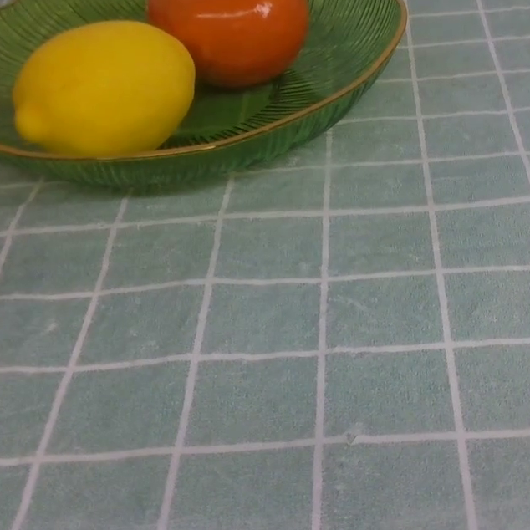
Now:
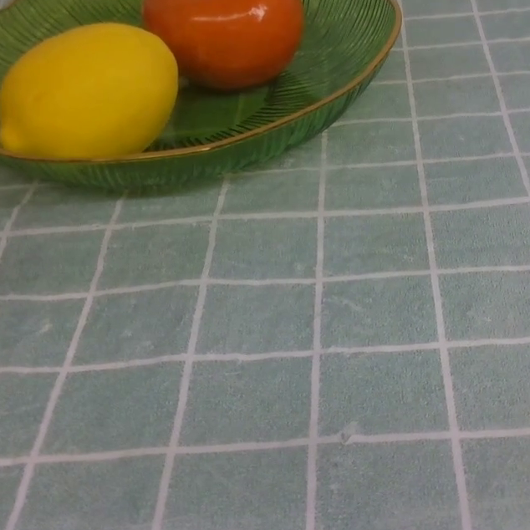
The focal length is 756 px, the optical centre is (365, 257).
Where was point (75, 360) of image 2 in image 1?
[80, 360]
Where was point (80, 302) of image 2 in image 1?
[85, 301]
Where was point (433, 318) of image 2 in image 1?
[438, 317]
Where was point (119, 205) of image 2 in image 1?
[124, 203]
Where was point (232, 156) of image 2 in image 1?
[237, 155]
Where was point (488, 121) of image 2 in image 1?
[493, 120]
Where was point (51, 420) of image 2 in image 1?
[57, 420]
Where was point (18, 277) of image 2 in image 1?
[23, 277]
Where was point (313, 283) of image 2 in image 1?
[318, 283]
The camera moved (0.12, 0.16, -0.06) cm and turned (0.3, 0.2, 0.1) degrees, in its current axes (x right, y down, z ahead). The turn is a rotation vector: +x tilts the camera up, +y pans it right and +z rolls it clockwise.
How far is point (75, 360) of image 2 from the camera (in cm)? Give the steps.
Match in image 1: (80, 360)
Lens distortion: small
Corrected for the turn = (80, 360) rotated by (-0.3, -0.2, -0.1) degrees = (77, 365)
Shift in y = 365 - 360 = 5 px, too small to triangulate
Estimated depth: about 29.2 cm
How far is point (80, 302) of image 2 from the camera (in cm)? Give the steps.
Match in image 1: (85, 301)
Lens distortion: small
Corrected for the turn = (85, 301) rotated by (-0.3, -0.2, -0.1) degrees = (82, 306)
Shift in y = 306 - 302 = 4 px, too small to triangulate
Estimated depth: about 31.6 cm
